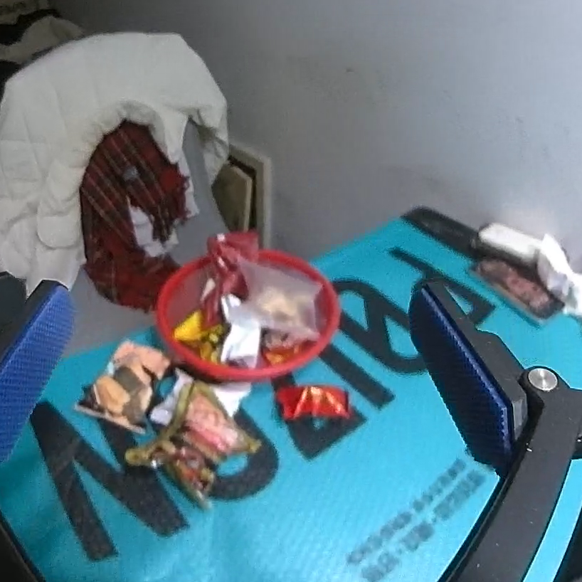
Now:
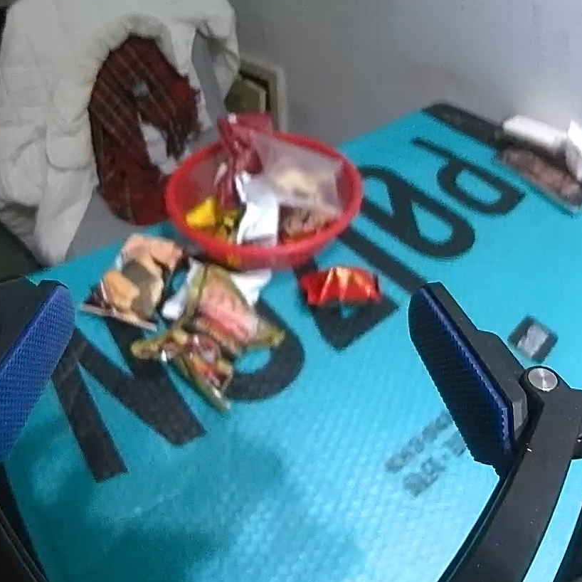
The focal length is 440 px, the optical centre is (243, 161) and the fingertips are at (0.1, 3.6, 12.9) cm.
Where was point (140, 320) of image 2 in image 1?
[130, 424]
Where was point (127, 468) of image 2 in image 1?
[118, 552]
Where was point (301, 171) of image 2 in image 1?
[283, 297]
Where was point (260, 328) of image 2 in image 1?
[239, 439]
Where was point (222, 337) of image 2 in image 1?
[206, 449]
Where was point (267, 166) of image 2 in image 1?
[252, 293]
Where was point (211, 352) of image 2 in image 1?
[196, 462]
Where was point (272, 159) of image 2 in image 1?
[257, 285]
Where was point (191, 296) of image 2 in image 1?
[178, 409]
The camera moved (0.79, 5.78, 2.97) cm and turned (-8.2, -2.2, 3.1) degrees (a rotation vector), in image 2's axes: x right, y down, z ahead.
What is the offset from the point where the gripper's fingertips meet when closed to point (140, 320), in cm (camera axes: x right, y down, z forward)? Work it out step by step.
Match in image 1: (130, 424)
Lens distortion: too large to triangulate
Depth by eye ≈ 32.4 cm
Right of the camera ≈ -8.1 cm
Down from the camera ≈ 12.6 cm
Offset = (right, down, depth) − fingertips = (-8.1, 12.6, 32.4) − (0.1, 3.6, 12.9) = (-8.2, 9.0, 19.5) cm
Would closing now pinch that exact spot? no
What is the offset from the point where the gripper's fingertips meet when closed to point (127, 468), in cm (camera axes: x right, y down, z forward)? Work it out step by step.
Match in image 1: (118, 552)
Lens distortion: too large to triangulate
Depth by eye ≈ 23.1 cm
Right of the camera ≈ -7.6 cm
Down from the camera ≈ 20.3 cm
Offset = (right, down, depth) − fingertips = (-7.6, 20.3, 23.1) − (0.1, 3.6, 12.9) = (-7.7, 16.7, 10.2) cm
Would closing now pinch that exact spot? no
